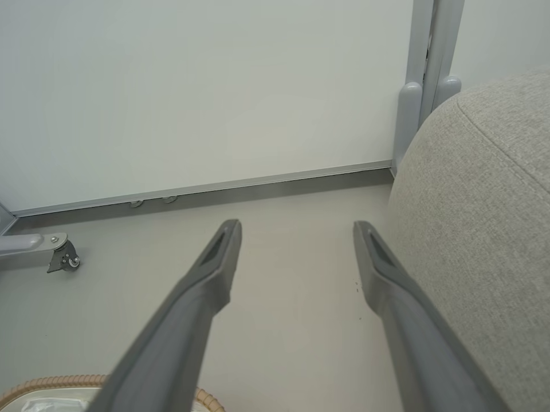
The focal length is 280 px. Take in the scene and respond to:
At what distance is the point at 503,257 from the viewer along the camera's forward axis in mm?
153

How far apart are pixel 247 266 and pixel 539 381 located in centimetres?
46.4

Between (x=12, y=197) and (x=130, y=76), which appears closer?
(x=130, y=76)

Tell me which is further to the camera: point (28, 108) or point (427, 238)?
point (28, 108)

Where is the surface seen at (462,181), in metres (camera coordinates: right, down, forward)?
(0.135, -0.017, 0.195)

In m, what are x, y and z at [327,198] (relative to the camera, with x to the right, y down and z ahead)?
(0.123, -0.017, 0.645)

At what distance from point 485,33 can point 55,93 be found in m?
0.738

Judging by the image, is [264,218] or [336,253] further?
[264,218]

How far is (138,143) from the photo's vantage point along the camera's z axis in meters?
0.573

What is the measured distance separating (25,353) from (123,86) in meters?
0.511

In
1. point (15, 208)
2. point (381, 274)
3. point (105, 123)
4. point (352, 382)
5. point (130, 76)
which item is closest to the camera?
point (381, 274)

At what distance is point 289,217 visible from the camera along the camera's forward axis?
2.049 feet

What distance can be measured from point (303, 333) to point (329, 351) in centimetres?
4.6

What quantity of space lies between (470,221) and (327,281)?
33.8 centimetres

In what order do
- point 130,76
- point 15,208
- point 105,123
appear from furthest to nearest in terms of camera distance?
point 15,208 > point 105,123 > point 130,76

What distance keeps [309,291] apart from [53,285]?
550 mm

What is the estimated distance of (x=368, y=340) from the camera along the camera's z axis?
409 mm

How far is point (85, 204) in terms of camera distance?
0.689 metres

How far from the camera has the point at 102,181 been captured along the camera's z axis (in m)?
0.641

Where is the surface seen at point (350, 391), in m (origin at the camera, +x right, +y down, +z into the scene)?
(0.101, 0.248, 0.368)

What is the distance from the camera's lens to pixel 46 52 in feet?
1.504

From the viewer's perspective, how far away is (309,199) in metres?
0.655

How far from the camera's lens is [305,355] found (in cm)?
41.2
